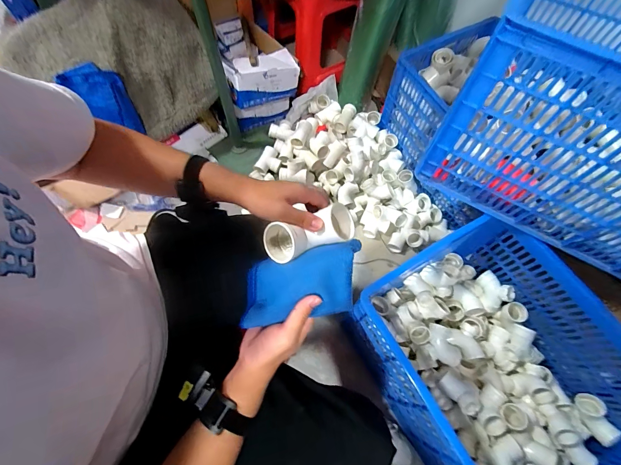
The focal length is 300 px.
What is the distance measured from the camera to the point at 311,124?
1217 mm

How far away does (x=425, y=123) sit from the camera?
1.056m

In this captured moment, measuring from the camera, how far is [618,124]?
1.519ft

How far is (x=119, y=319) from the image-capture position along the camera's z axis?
32.7cm

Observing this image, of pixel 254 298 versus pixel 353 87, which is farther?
pixel 353 87

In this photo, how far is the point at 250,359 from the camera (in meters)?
0.358

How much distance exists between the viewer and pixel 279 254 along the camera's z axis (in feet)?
1.410

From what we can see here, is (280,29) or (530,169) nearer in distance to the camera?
(530,169)

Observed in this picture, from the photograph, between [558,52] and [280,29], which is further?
[280,29]

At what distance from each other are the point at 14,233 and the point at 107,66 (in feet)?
2.927

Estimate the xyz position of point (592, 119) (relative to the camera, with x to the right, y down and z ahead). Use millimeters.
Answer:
(443, -178, 479)

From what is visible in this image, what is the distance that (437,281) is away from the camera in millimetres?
884

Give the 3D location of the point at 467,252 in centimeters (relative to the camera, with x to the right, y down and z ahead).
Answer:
(48.6, 6.1, 94.3)

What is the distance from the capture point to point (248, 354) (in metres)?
0.360

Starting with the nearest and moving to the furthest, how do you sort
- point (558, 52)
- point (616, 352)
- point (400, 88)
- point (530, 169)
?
1. point (558, 52)
2. point (530, 169)
3. point (616, 352)
4. point (400, 88)

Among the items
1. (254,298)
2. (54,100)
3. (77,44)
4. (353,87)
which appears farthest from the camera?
(353,87)

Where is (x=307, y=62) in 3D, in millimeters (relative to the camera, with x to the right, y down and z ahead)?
(-12, -707, 1269)

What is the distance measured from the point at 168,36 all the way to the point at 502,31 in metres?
0.904

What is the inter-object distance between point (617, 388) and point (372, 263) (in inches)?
27.12

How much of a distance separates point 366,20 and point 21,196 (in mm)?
1297

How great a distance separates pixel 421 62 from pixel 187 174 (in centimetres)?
104.1

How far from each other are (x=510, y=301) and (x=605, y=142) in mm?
507

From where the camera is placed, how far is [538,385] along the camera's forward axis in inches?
31.00
